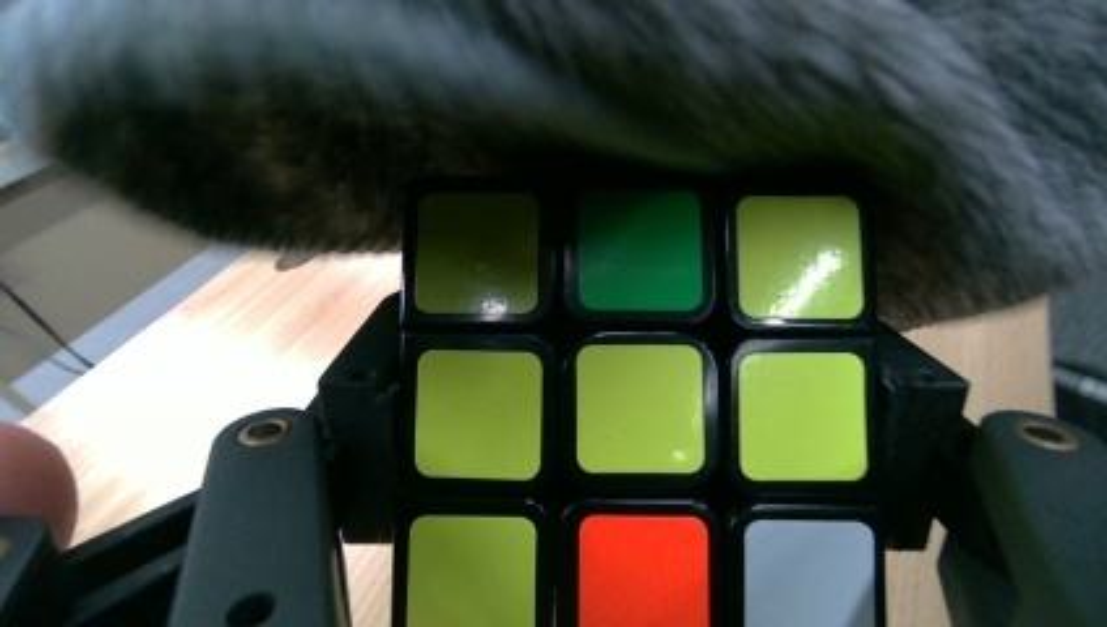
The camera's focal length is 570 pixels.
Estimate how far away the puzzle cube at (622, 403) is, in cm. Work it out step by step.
Physical size ≈ 6.1 cm
Endpoints: (400, 403), (873, 403)
Size in pixels = 873 - 400 = 473 px
Depth = focal length * physical size / size in pixels = 570 * 6.1 / 473 = 7.4 cm
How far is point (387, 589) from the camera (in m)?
0.225
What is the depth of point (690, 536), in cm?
7.2
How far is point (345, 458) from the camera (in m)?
0.075
